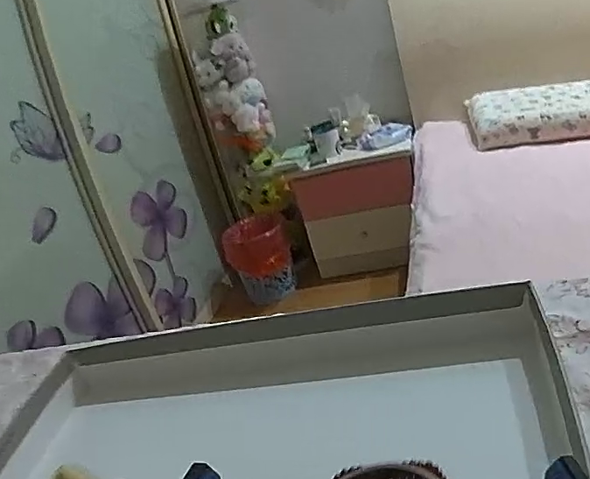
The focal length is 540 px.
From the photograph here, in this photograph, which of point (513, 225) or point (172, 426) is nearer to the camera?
point (172, 426)

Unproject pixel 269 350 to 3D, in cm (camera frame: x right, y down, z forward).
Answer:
(-1.6, 6.7, 32.7)

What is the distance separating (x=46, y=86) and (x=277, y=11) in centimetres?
100.8

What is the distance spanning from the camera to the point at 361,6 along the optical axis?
1994 millimetres

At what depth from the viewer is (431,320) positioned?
0.973 ft

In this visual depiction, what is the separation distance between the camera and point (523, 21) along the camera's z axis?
1790 millimetres

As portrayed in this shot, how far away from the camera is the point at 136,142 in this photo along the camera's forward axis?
184.0 cm

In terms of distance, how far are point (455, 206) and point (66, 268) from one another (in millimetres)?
1069

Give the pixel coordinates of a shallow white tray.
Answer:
[548,364]

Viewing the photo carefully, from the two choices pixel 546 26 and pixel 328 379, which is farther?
pixel 546 26

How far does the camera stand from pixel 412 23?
6.284ft

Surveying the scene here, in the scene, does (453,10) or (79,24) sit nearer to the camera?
(79,24)

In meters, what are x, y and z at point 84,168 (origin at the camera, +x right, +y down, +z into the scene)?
(-0.643, -0.231, 1.556)

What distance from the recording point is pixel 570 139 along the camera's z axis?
1515mm

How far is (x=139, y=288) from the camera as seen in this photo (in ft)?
5.575

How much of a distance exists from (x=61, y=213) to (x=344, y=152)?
1009mm

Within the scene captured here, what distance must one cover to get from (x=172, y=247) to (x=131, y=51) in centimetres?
75.4

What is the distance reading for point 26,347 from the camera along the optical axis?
124.3cm
